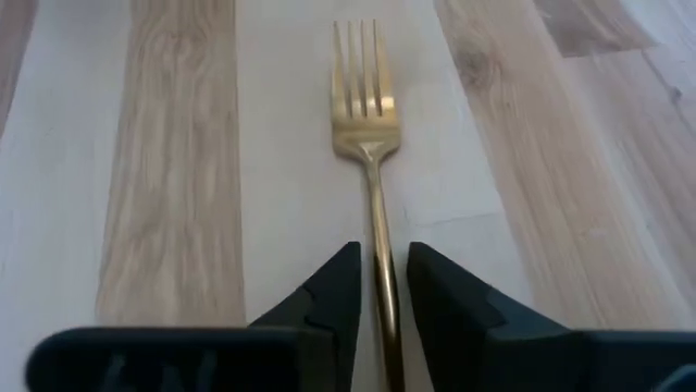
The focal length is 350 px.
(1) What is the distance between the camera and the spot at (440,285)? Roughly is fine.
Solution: Close to 8 cm.
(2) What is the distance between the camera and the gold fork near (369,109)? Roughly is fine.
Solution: Close to 12 cm.
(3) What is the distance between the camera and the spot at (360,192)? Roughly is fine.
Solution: Close to 11 cm.
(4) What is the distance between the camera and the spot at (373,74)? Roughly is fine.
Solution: Close to 12 cm.
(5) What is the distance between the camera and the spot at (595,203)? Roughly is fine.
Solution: Close to 11 cm.
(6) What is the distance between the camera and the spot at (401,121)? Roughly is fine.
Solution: Close to 12 cm.
